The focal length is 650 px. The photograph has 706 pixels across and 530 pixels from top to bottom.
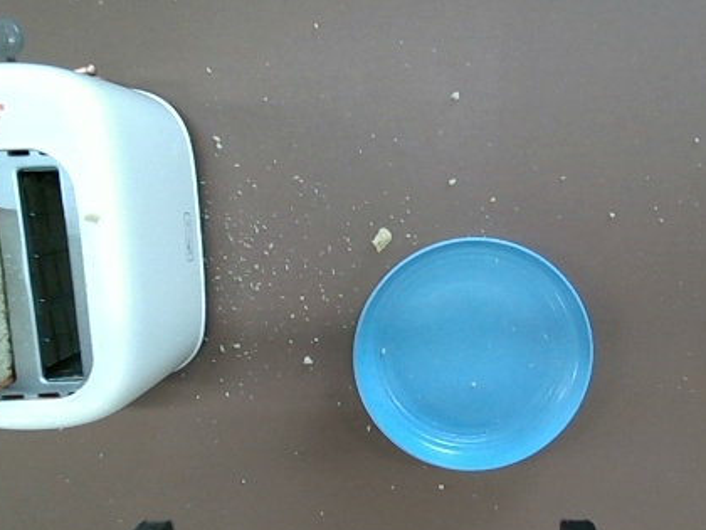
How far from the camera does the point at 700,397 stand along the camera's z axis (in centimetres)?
54.1

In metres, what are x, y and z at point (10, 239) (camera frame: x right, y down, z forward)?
(-0.202, -0.015, 0.405)

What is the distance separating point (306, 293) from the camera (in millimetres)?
556

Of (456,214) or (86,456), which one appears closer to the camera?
(456,214)

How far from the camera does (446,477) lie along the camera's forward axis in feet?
1.858

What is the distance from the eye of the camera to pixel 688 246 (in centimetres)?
52.8

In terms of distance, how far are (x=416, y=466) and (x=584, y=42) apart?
384mm

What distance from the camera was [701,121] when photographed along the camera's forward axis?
1.692 ft

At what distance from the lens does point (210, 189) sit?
0.552 metres

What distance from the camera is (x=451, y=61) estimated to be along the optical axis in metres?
0.526

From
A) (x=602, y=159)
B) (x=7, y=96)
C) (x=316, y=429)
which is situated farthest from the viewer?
(x=316, y=429)

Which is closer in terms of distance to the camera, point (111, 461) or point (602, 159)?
point (602, 159)

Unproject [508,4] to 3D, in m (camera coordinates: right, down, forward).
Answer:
(0.125, -0.208, 0.517)

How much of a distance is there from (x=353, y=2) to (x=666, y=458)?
47.1cm

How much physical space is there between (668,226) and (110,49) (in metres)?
0.479

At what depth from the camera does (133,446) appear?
22.99 inches

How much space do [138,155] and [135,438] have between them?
274mm

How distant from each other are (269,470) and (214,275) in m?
0.179

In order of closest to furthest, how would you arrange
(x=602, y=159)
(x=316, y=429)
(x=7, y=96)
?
(x=7, y=96)
(x=602, y=159)
(x=316, y=429)

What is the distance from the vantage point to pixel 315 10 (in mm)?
529

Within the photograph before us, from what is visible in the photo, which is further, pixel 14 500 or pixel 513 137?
pixel 14 500

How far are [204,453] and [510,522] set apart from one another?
0.917 ft

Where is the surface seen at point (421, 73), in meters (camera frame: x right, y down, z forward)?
(0.056, -0.155, 0.529)
